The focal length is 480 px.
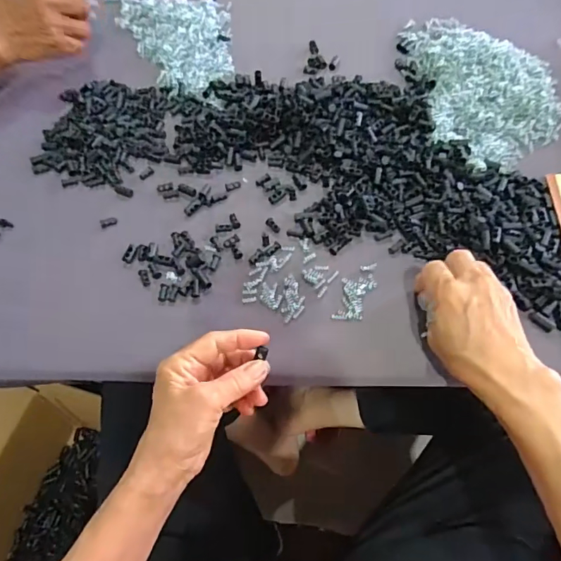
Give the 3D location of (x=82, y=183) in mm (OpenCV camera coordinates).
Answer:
(-215, -102, 529)

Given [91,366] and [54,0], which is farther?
[54,0]

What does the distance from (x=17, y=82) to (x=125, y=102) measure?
0.491 ft

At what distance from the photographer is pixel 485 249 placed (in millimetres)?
444

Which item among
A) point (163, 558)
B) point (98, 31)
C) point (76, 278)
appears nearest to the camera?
point (163, 558)

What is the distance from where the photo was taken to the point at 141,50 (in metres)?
0.657

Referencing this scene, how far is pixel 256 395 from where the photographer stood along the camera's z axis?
0.356 m

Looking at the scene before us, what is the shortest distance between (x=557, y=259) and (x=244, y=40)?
1.562 ft

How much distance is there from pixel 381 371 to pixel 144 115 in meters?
0.408

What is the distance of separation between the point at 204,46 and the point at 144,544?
1.942 feet

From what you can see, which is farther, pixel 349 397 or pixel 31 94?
pixel 349 397

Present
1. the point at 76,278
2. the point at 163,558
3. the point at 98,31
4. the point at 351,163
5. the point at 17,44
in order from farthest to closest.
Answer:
the point at 98,31
the point at 17,44
the point at 351,163
the point at 76,278
the point at 163,558

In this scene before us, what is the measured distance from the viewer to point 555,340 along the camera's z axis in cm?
40.1

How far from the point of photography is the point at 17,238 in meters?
0.491

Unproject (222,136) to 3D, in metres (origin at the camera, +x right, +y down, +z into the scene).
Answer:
(-0.064, -0.153, 0.539)

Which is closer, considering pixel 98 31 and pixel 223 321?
pixel 223 321

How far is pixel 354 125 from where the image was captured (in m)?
0.530

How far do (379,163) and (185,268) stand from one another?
22.5 cm

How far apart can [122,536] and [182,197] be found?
1.098ft

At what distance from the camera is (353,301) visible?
0.426m

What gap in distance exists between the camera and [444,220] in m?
0.463

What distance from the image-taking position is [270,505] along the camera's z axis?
81.9 centimetres

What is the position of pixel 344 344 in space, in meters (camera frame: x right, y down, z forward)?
(0.054, 0.057, 0.405)
